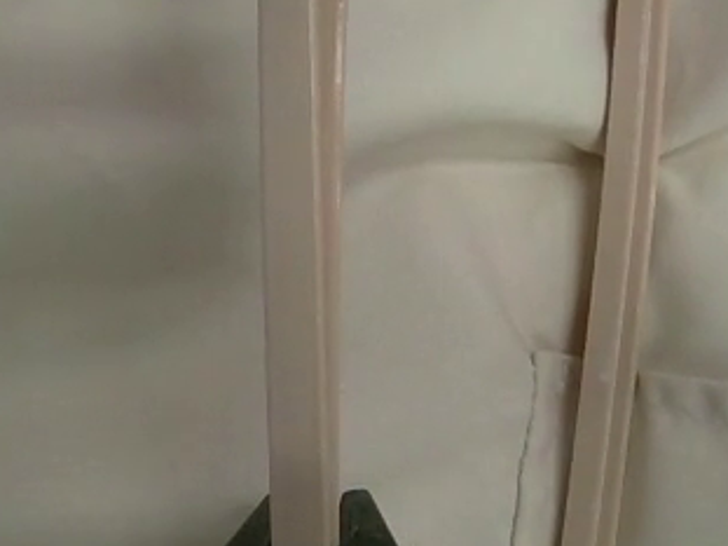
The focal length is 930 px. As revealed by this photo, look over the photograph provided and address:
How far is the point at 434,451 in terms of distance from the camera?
187 mm

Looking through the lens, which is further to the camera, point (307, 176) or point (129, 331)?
point (129, 331)

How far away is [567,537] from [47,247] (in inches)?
4.76

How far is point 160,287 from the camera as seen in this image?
189mm

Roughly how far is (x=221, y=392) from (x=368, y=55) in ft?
0.235

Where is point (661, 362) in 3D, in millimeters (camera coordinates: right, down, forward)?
(62, 19, 191)

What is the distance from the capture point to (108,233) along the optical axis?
0.624 feet

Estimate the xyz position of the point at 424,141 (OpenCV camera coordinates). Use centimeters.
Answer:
(1.2, -2.5, 18.8)

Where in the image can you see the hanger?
(298, 176)

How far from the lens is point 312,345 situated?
0.115 m

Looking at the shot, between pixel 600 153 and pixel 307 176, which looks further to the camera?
pixel 600 153

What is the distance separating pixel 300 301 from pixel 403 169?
0.264 ft

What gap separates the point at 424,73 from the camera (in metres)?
0.186

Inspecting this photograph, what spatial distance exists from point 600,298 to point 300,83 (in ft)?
0.307

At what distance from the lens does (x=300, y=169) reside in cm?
11.7

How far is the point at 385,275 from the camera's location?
190 mm

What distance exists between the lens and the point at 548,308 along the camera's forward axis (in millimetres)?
192

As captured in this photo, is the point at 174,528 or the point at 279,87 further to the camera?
the point at 174,528
